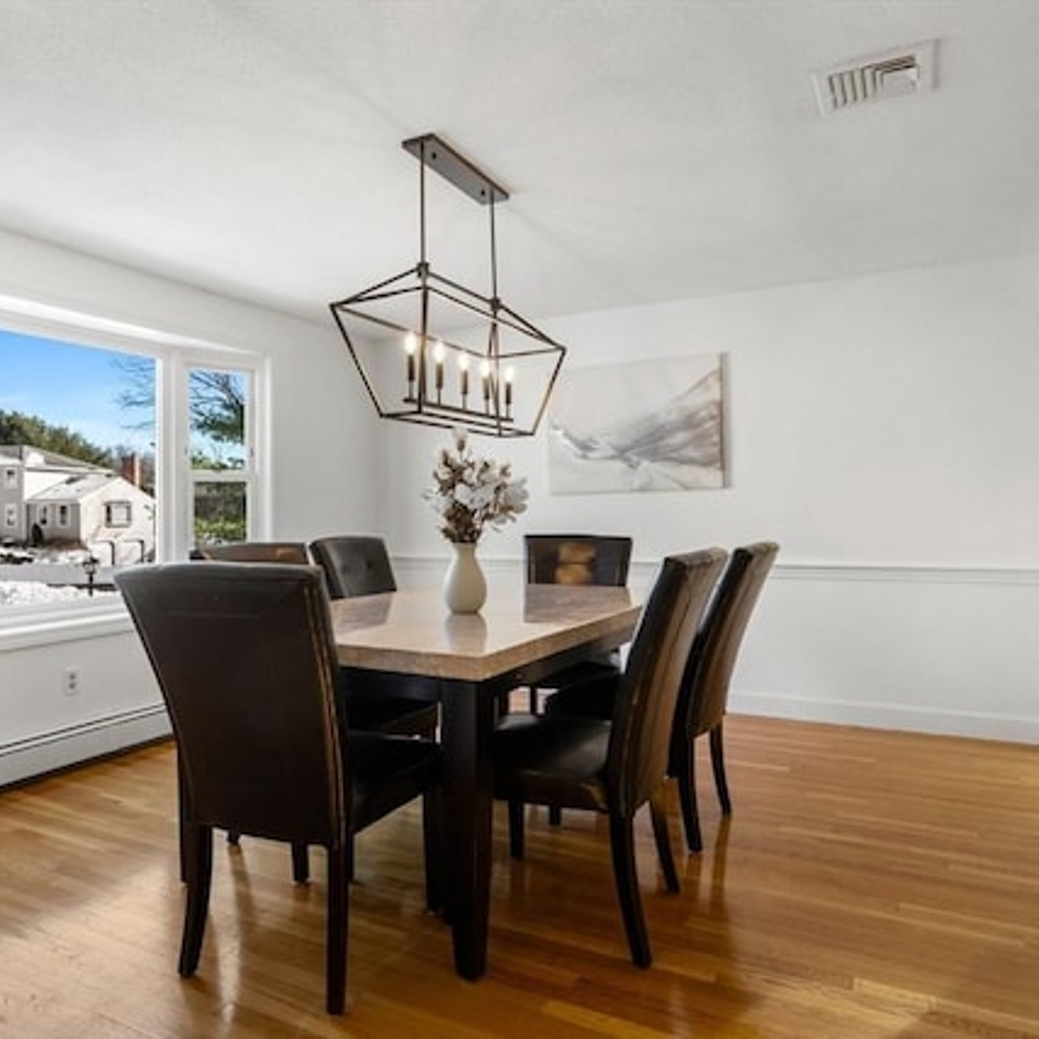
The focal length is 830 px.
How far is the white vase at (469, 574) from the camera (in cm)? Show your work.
Endpoints: (466, 542), (466, 615)
Physical span ≈ 23.9 cm
Span in the image = 615 - 542 = 73 px
Depth = focal length * physical span / span in the image = 830 * 23.9 / 73 = 271.7 cm
